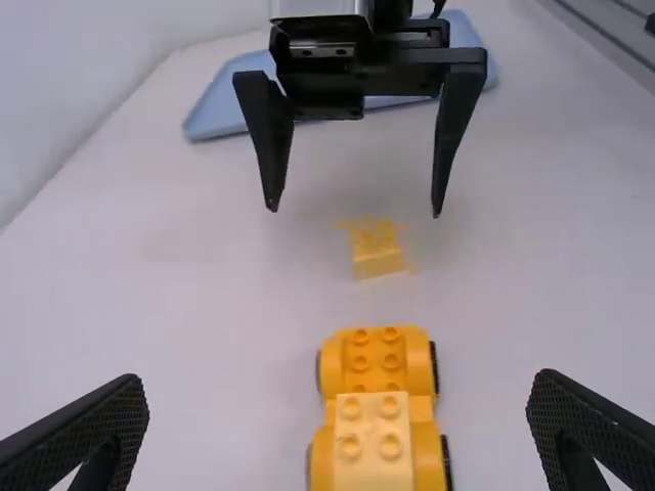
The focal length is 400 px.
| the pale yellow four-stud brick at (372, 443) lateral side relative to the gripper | right |
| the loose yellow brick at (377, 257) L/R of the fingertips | right |
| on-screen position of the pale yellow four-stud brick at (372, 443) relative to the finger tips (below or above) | below |
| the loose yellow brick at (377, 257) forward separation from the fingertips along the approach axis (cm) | 17 |
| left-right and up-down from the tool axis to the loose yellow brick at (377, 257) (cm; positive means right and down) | 3, 5 |
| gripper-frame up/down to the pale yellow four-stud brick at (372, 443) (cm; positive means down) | 7 |
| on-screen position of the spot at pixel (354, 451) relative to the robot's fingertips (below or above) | below |
